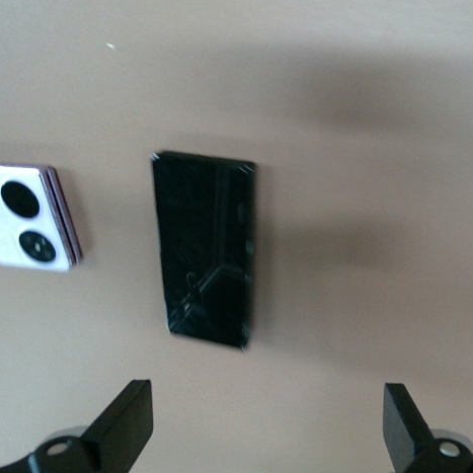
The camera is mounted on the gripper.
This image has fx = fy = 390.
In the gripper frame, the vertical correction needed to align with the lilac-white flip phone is 2.8 inches up.
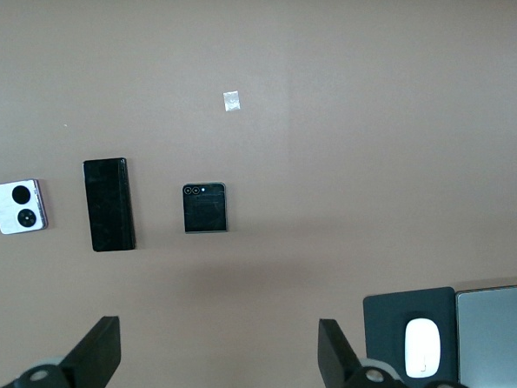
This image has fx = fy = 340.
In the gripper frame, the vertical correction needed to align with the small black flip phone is 0.4 inches up.
